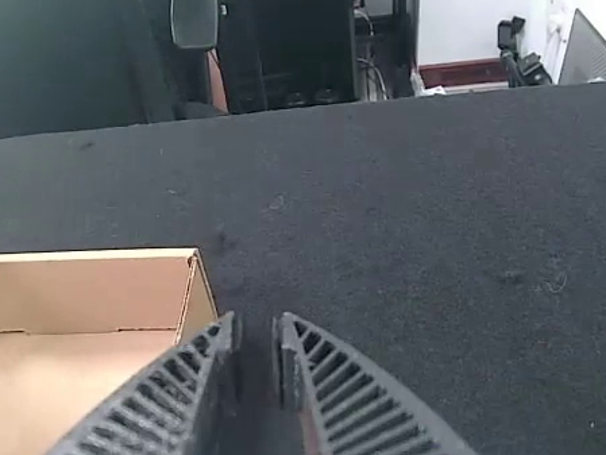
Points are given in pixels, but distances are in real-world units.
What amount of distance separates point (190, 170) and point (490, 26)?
159.0cm

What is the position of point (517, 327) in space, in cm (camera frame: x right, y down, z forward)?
(9.5, 4.4, 27.5)

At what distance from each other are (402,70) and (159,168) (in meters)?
1.656

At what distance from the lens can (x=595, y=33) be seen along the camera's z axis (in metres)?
1.209

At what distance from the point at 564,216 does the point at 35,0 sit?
0.546 meters

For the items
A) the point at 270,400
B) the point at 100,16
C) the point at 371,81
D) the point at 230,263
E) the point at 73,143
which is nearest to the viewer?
the point at 270,400

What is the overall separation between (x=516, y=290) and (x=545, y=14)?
1401mm

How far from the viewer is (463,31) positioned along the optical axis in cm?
181.7

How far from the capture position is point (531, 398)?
0.250 m

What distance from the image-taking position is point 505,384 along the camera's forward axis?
257mm

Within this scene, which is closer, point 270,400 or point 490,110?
point 270,400

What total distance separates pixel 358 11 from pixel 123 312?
1.742m

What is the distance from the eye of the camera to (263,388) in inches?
10.66

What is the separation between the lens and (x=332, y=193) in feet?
1.166

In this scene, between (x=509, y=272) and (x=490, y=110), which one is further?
(x=490, y=110)

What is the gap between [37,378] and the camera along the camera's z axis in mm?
295

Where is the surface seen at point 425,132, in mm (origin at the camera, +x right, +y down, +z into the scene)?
(76, -59, 382)

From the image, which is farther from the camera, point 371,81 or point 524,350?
point 371,81

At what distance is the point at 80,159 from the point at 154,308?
16.9 cm

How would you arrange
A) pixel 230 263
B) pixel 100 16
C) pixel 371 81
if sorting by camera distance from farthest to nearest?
pixel 371 81, pixel 100 16, pixel 230 263

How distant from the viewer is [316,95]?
1822 mm

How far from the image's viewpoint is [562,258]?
299 millimetres

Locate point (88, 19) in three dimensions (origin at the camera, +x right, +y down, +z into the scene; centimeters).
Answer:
(-22.1, -21.4, 63.1)
